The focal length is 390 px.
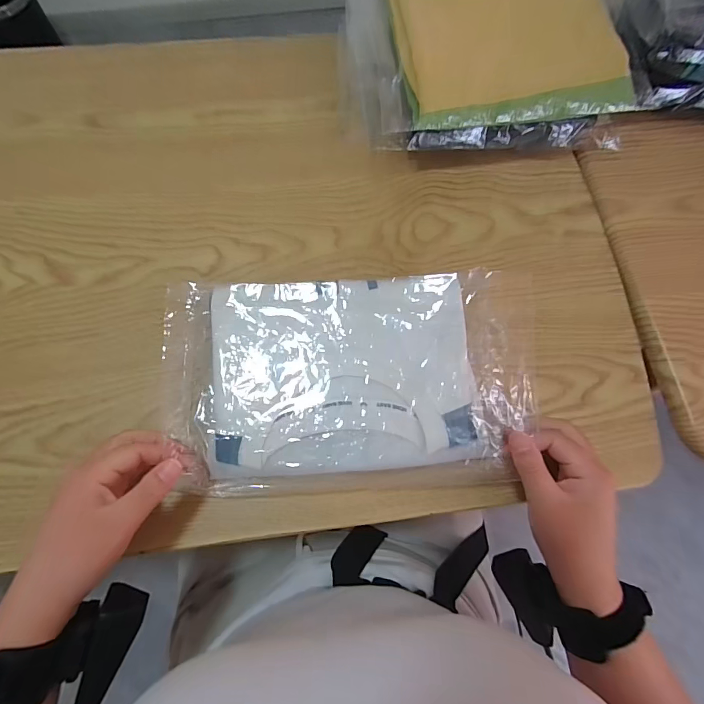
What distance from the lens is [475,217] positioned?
0.434m

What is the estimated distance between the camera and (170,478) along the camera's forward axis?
27.3cm

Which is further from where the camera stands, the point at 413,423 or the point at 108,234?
the point at 108,234

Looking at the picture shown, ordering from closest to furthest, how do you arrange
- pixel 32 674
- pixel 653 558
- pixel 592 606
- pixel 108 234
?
pixel 32 674, pixel 592 606, pixel 108 234, pixel 653 558

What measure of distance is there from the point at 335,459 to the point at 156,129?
43.4 centimetres

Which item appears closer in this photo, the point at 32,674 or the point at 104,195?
the point at 32,674

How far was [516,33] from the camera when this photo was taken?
431 mm

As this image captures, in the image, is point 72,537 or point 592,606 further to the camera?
point 592,606

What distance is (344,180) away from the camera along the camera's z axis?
44.0cm

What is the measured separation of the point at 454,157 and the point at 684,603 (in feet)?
4.257

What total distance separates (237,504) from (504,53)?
0.517 metres

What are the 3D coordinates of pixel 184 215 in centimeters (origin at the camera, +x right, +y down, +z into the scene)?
(-17.9, -14.6, 40.8)

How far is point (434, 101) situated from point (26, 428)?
48.8 centimetres

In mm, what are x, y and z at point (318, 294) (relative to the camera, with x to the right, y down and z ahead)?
(-29, -50, 338)

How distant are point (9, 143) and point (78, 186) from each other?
0.106 meters

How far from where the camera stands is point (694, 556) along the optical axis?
1.068 m

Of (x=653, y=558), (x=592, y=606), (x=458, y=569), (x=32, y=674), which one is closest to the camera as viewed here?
(x=32, y=674)

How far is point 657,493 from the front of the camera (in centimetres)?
111.0

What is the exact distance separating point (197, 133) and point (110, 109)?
11.2 centimetres

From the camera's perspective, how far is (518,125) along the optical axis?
424 millimetres

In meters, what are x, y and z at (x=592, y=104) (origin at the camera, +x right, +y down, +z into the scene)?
(0.249, -0.257, 0.413)

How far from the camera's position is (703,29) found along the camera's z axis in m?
0.389

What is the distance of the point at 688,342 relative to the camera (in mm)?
390
